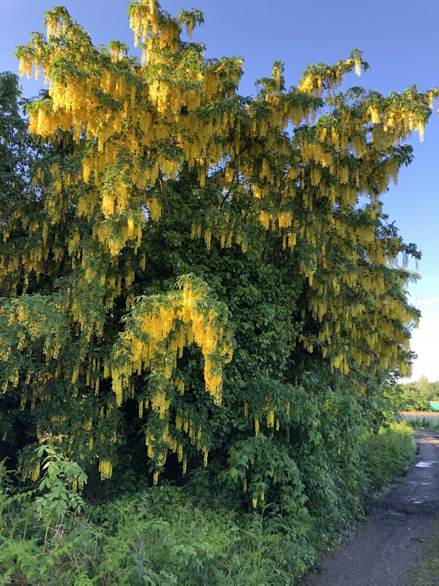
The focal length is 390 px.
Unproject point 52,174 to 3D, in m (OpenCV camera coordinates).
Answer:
(-2.81, -1.99, 6.51)

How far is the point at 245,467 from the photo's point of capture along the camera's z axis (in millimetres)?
5430

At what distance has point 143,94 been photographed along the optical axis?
5551mm

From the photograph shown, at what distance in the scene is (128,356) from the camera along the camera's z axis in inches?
181

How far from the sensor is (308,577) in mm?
5172

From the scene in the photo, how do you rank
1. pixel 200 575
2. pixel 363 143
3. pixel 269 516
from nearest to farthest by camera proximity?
1. pixel 200 575
2. pixel 269 516
3. pixel 363 143

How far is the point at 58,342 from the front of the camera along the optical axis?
5.04m

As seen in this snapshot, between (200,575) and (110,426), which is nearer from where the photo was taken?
(200,575)

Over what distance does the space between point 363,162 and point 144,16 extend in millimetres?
4591

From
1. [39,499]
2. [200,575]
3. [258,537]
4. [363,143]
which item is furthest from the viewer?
[363,143]

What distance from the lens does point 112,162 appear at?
556 centimetres

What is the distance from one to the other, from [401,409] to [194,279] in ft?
88.1

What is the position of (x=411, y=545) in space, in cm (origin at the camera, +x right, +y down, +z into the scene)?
(310, 406, 624)

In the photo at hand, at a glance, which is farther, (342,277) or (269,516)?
(342,277)

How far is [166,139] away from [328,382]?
6.73 m

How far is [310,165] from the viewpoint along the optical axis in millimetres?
7008

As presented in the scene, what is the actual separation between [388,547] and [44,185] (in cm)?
845

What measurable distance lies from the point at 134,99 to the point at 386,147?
4.64 m

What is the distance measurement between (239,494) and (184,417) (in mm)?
1623

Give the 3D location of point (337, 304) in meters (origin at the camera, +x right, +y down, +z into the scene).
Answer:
(2.40, 0.24, 7.91)

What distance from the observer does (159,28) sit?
6.40 m

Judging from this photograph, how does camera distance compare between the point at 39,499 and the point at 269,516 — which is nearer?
the point at 39,499

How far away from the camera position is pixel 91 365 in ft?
18.1
